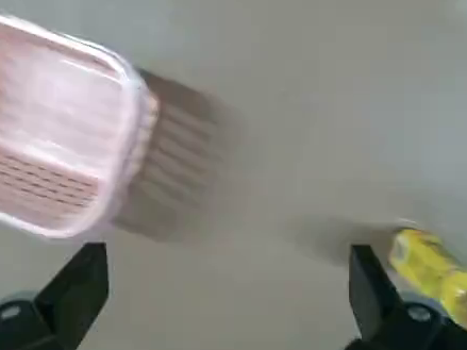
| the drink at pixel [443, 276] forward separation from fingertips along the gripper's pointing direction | 0.24 m |
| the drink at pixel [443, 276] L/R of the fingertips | right |
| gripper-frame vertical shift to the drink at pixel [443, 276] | down by 0.14 m |
